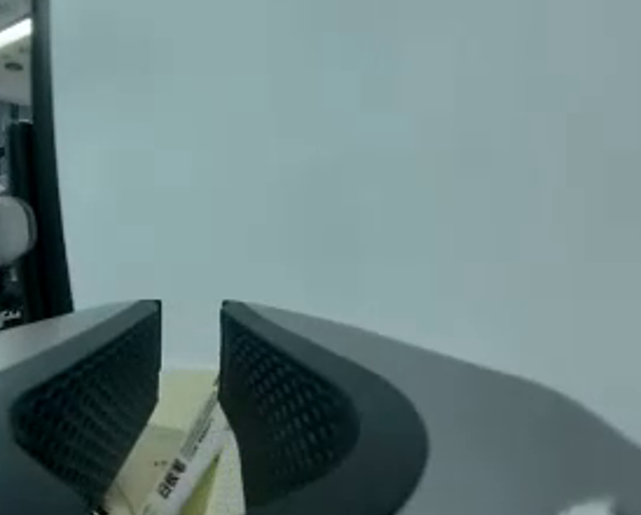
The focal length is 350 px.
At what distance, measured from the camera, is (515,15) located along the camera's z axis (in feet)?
0.548

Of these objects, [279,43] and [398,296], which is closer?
[279,43]

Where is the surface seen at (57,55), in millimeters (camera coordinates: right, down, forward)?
(-169, -128, 161)

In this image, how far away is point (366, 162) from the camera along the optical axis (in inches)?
7.24

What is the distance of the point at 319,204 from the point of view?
0.189 meters

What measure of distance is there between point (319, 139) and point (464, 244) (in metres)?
0.093

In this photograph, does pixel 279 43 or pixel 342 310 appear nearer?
pixel 279 43

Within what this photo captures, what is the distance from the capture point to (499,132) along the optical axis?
0.182 meters

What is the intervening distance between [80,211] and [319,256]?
0.149 metres

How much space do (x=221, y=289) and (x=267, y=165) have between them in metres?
0.074

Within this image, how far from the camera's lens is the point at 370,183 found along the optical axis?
7.34 inches

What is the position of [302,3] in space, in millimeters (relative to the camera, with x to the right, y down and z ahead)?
(-1, -135, 163)

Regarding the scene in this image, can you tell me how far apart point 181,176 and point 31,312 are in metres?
0.141

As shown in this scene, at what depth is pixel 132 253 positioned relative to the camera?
0.638ft

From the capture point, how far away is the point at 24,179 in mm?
174

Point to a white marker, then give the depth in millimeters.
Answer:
(178,469), 162 millimeters

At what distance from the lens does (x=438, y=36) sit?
16.9 centimetres
